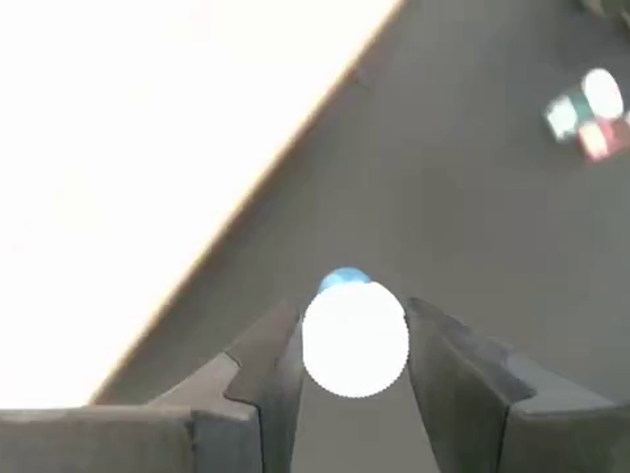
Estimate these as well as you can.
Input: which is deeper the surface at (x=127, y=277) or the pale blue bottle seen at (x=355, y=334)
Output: The surface at (x=127, y=277)
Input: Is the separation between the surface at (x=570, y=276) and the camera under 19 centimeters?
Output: Nope
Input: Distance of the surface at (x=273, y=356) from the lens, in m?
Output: ~0.071 meters
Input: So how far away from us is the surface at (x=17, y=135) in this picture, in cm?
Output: ~21.0 centimeters
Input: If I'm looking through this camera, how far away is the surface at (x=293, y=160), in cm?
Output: ~37.5 centimeters
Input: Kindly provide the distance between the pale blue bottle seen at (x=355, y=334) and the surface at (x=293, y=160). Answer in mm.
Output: ~292 millimeters
